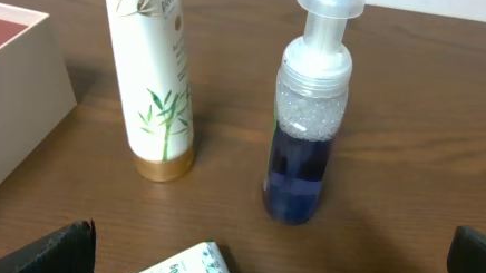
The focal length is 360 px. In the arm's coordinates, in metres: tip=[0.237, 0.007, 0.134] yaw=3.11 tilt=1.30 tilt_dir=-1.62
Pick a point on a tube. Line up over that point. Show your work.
Tube: pixel (153, 46)
Going straight down, the gripper lands: below the picture
Offset right in the picture ≈ -0.066 m
Offset up in the picture ≈ 0.137 m
Picture right, in the arm's axes = (cos(yaw), sin(yaw)) = (cos(3.11), sin(3.11)) = (-1.000, 0.032)
Picture up, in the arm's axes = (-sin(yaw), cos(yaw)) = (-0.032, -1.000)
Move = offset right × picture right + offset up × picture up = -0.066 × (-1.000, 0.032) + 0.137 × (-0.032, -1.000) = (0.062, -0.139) m
Goal = tip + move = (0.237, 0.007) + (0.062, -0.139) = (0.299, -0.132) m
Distance to move = √(0.062² + (-0.139)²) = 0.152 m
Lined up before the move (within 0.02 m)? 0.152 ≥ 0.02, so no
